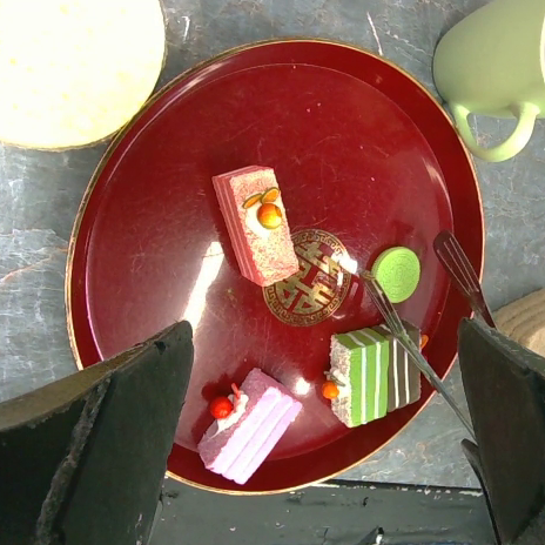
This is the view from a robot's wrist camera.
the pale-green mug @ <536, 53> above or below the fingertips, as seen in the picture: Above
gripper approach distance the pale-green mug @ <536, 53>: 7 in
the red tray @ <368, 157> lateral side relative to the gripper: Right
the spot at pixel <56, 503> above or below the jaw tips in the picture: Below
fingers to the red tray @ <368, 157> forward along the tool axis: 8 in
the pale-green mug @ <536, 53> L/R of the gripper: Right
